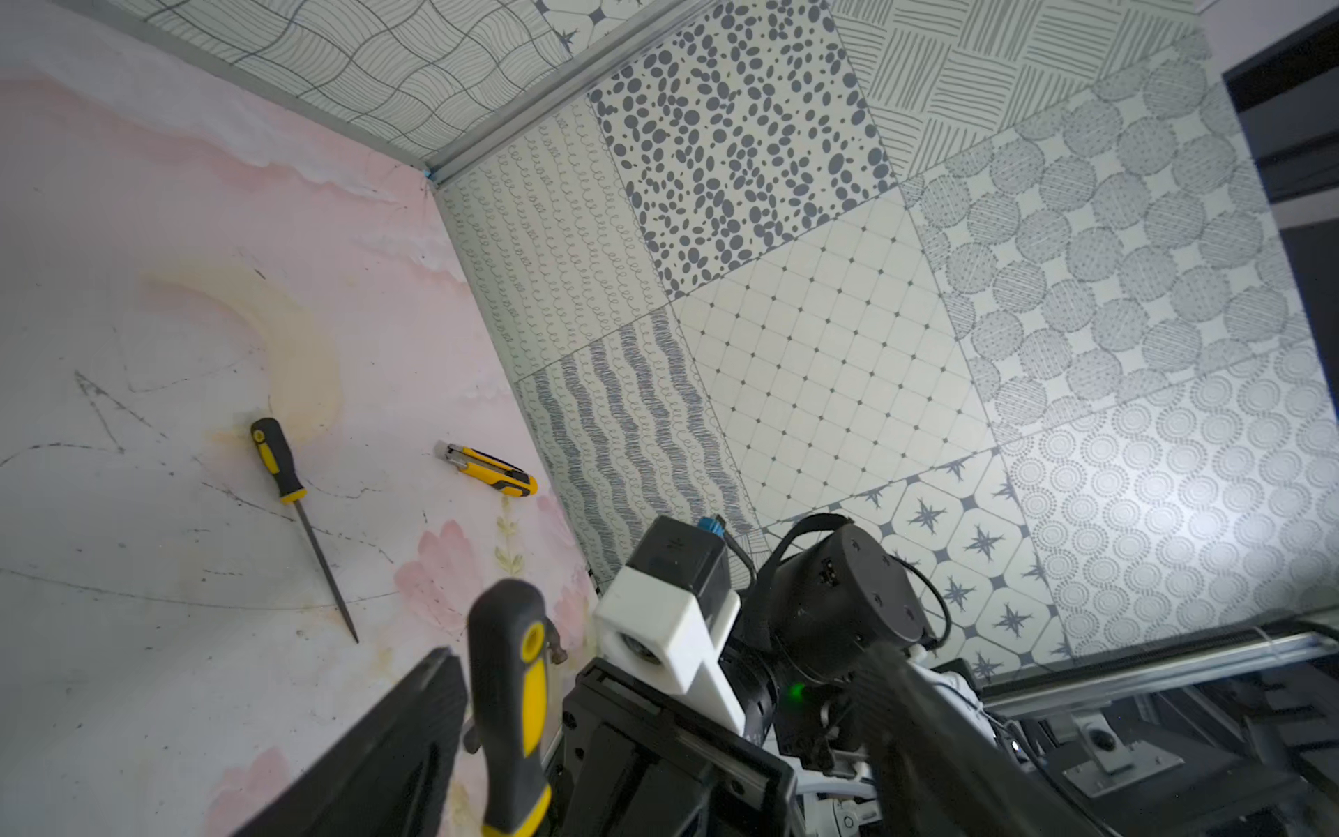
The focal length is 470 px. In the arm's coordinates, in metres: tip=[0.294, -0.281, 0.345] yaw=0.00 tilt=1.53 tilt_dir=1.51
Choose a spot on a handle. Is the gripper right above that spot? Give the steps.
Handle: at (511, 696)
Going straight down, the gripper lands at: (516, 727)
Gap right in the image ≈ -0.006 m
Gap up in the image ≈ 0.003 m
Image right, in the arm's axes = (cos(yaw), sin(yaw)) = (cos(0.00), sin(0.00)) = (1.000, 0.000)
Image up, in the arm's axes = (-sin(yaw), cos(yaw)) = (0.000, 1.000)
Move = gap right * image right + gap up * image up = -0.006 * (1.000, 0.000) + 0.003 * (0.000, 1.000) = (-0.006, 0.003) m
Goal = tip + move = (0.294, -0.281) + (-0.006, 0.003) = (0.288, -0.278) m
Length of the move = sqrt((-0.006)^2 + 0.003^2) = 0.007 m
Lined up (within 0.02 m)? 0.007 < 0.02, so yes
